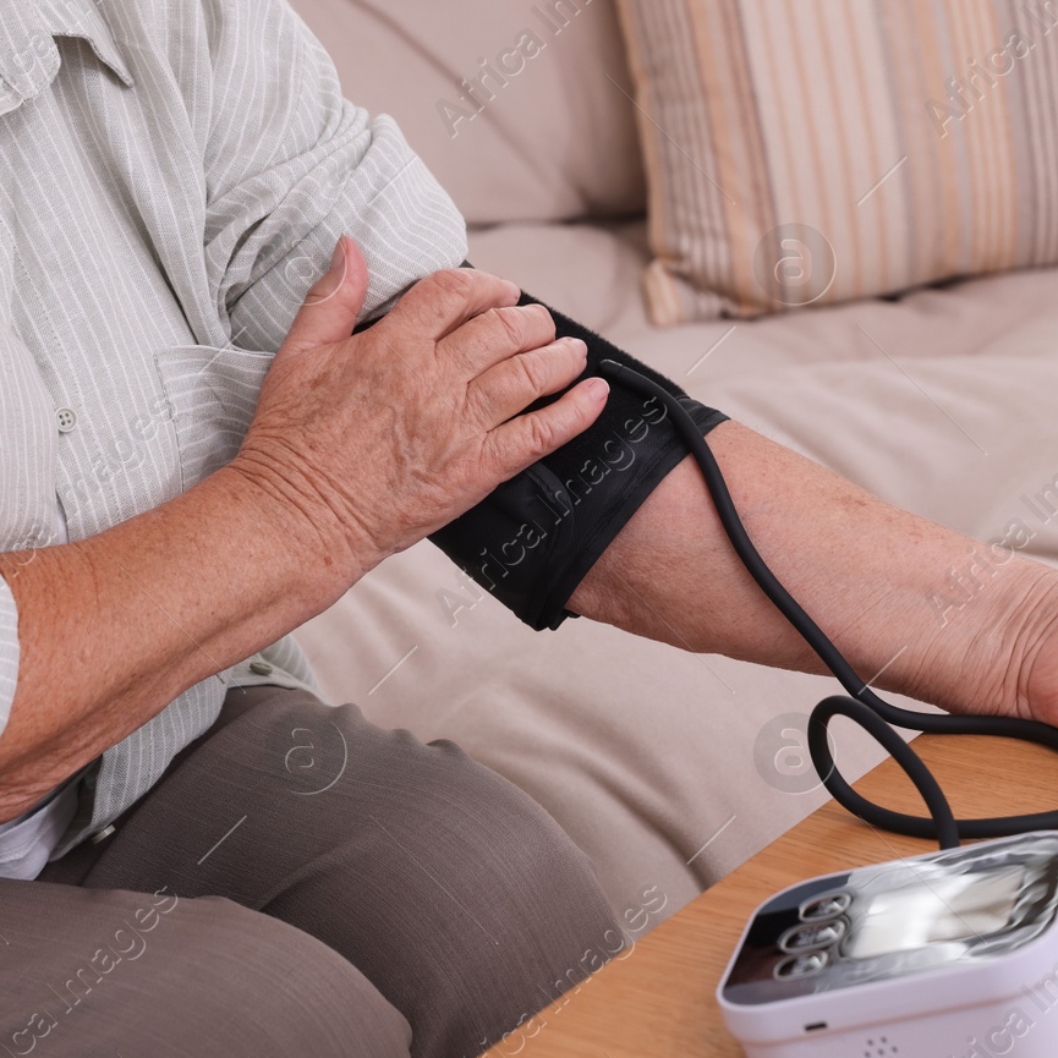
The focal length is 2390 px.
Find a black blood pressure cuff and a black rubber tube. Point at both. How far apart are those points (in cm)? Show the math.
Black blood pressure cuff: at (570, 493), depth: about 106.8 cm
Black rubber tube: at (872, 701), depth: about 95.5 cm
Gap in the image plane: about 14.6 cm
Depth gap = 106.8 - 95.5 = 11.3 cm
Total distance = sqrt(gap in the image plane^2 + depth gap^2) = sqrt(14.6^2 + 11.3^2) = 18.5 cm
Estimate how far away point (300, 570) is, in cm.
100.0
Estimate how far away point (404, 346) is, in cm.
103.9
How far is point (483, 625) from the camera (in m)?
1.38
